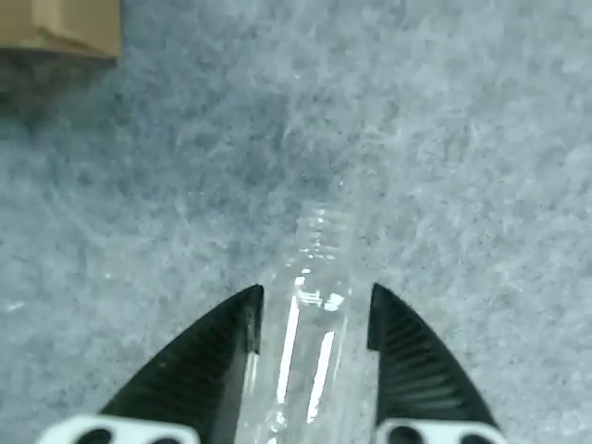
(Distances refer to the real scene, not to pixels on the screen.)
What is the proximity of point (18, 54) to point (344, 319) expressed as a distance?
0.14 m

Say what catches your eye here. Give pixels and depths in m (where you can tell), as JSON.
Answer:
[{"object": "box", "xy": [73, 22], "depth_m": 0.097}, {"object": "clear bottle", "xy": [311, 341]}]

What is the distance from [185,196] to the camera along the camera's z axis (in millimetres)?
143

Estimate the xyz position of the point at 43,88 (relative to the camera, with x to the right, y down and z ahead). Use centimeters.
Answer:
(-8.4, -4.3, 13.3)

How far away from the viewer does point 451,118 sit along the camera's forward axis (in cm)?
14.1

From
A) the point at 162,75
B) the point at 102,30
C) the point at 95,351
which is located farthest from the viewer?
the point at 95,351

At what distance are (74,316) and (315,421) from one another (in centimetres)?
10.1

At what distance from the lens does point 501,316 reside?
16.1cm

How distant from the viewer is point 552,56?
13.7 centimetres

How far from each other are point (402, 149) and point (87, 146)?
0.10 metres

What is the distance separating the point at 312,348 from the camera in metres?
0.16

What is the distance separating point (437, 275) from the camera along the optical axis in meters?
0.15

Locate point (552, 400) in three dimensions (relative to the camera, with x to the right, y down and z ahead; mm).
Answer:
(101, 73, 172)

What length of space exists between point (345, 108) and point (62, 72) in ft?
0.30

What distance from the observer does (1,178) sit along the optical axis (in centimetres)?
13.9

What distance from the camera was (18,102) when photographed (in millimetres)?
134

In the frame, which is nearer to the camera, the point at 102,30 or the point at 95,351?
the point at 102,30

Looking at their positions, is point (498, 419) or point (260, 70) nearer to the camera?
point (260, 70)
